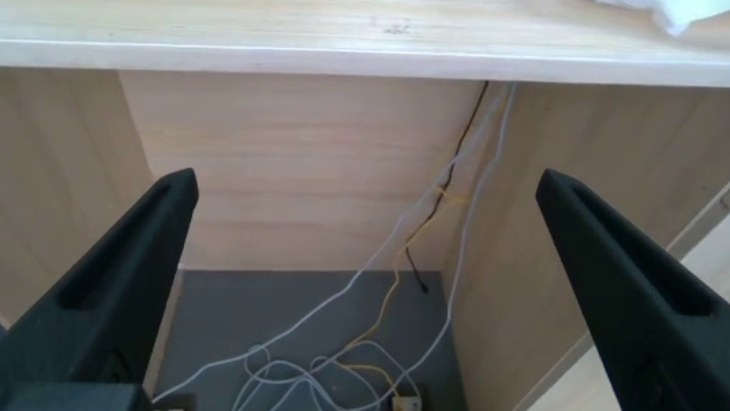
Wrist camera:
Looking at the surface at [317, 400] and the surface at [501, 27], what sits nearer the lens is the surface at [501, 27].
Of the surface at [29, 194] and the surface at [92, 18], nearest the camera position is the surface at [92, 18].
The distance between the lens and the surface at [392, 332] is 46.8 inches.
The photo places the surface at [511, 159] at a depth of 34.7 inches.
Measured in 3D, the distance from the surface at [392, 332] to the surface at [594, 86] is 30.8 inches.
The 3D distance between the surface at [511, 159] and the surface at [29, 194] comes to 31.3 inches.
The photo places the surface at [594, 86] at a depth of 25.1 inches.
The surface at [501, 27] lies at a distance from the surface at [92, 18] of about 11.7 inches.
